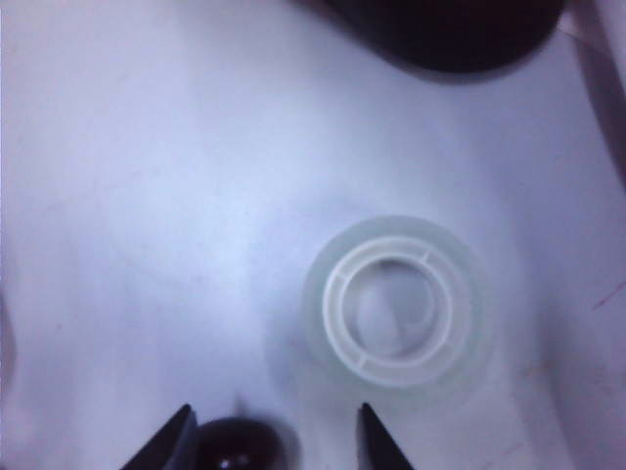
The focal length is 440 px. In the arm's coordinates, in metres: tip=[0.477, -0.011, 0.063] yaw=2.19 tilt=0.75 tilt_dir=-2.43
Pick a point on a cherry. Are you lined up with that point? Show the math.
Cherry: pixel (238, 448)
Going straight down, the gripper lands at: (296, 387)
Offset right in the image ≈ -0.012 m
Offset up in the image ≈ -0.013 m
Image right, in the arm's axes = (cos(yaw), sin(yaw)) = (cos(2.19), sin(2.19)) = (-0.580, 0.814)
Image up, in the arm's axes = (-sin(yaw), cos(yaw)) = (-0.814, -0.580)
Move = offset right · image right + offset up · image up = -0.012 · (-0.580, 0.814) + (-0.013) · (-0.814, -0.580) = (0.018, -0.002) m
Target = tip + move = (0.477, -0.011) + (0.018, -0.002) = (0.495, -0.013) m
Distance to move = √(0.018² + (-0.002)²) = 0.018 m
Lined up (within 0.02 m)? 0.018 < 0.02, so yes
